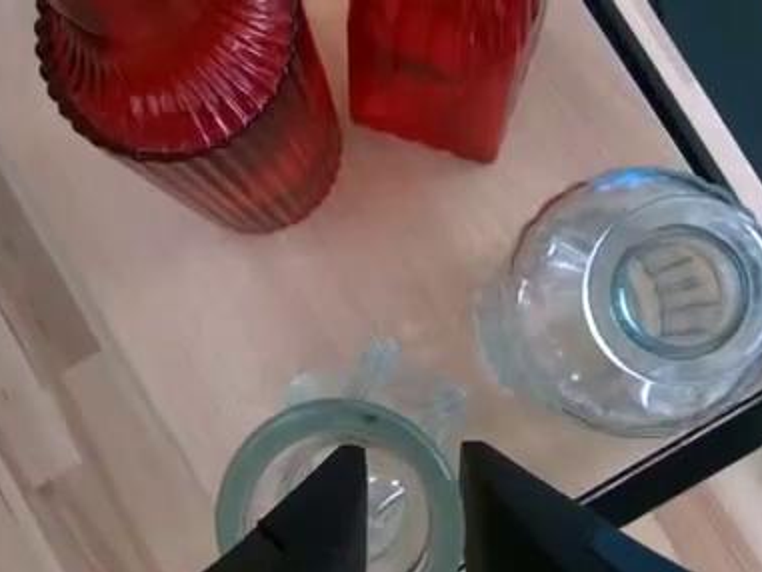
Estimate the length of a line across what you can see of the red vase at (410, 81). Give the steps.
Physical size ≈ 4.7 cm
Endpoints: (351, 81), (521, 81)
Size in the image = 521 - 351 = 170 px
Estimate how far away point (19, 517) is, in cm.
38.5
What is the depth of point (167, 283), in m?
0.227
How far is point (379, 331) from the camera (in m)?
0.221
